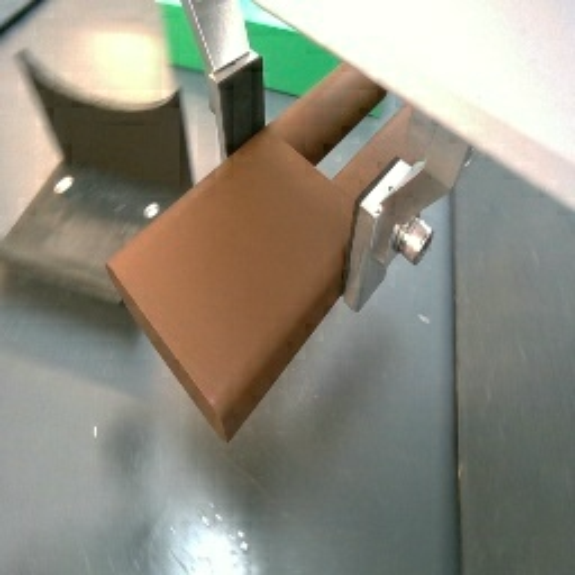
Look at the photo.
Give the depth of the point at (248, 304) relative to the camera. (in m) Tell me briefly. Around 0.116 m.
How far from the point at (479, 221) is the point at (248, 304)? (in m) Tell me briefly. It's about 0.219 m.
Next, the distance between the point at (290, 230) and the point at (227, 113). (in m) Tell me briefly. Estimated: 0.048 m.
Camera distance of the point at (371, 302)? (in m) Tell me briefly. Roughly 0.251 m from the viewpoint.
